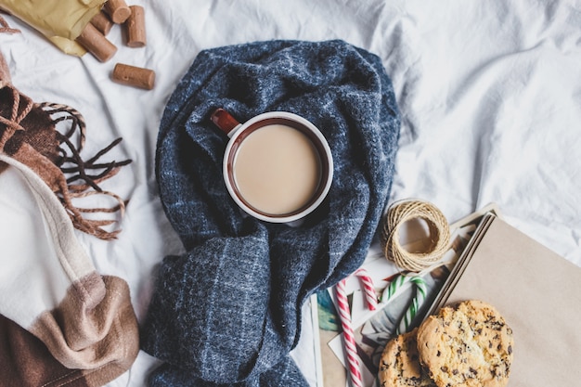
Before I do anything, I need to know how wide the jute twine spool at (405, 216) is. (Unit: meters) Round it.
0.06 m.
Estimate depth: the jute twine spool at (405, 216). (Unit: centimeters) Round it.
69 cm.
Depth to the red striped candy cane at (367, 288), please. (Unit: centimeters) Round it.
71 cm.
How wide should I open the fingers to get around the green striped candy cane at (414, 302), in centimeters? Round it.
4 cm.
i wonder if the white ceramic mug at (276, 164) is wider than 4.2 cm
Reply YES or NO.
YES.
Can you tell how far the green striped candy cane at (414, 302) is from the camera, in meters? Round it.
0.71 m.
